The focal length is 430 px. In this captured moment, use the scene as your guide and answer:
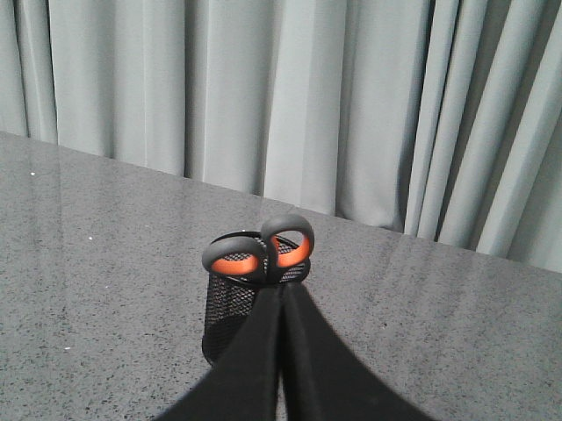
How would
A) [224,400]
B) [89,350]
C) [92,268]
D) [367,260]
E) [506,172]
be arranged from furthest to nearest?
1. [506,172]
2. [367,260]
3. [92,268]
4. [89,350]
5. [224,400]

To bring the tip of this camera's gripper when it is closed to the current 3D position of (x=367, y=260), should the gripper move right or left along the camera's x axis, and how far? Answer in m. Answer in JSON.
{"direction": "right", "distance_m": 0.112}

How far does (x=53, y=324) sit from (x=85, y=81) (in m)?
0.52

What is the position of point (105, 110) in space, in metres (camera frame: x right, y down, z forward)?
(-0.333, -0.169, 0.807)

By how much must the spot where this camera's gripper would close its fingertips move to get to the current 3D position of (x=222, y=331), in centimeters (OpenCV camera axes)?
(-5.1, 7.4, 23.5)

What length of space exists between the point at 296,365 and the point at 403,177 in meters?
0.67

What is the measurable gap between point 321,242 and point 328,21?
32.1 cm

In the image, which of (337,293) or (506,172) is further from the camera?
(506,172)

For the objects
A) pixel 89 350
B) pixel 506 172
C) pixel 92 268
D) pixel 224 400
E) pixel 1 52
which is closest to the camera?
pixel 224 400

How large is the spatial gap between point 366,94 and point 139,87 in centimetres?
39.7

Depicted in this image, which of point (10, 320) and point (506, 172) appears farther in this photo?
point (506, 172)

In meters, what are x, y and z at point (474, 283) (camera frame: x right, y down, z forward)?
(0.247, 0.107, 0.563)

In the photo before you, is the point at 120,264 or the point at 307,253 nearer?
the point at 307,253

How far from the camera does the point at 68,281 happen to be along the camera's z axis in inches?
17.86

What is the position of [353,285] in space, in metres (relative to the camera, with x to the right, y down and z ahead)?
(0.083, 0.102, 0.521)

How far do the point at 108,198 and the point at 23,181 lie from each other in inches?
5.58

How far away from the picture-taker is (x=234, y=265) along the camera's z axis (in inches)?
12.78

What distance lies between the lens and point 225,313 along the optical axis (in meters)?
0.34

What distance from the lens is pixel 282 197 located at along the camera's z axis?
74.6 cm

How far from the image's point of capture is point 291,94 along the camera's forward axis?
0.68 meters

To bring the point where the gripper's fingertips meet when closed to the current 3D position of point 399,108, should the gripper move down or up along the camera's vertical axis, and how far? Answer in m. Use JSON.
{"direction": "up", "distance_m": 0.176}

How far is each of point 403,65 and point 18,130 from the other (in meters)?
0.75

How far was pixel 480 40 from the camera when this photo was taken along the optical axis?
613 mm

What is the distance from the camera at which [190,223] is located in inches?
24.29

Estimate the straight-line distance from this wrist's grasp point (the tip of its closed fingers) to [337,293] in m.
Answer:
0.40

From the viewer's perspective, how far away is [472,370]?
16.12 inches

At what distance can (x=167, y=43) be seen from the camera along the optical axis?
2.316 ft
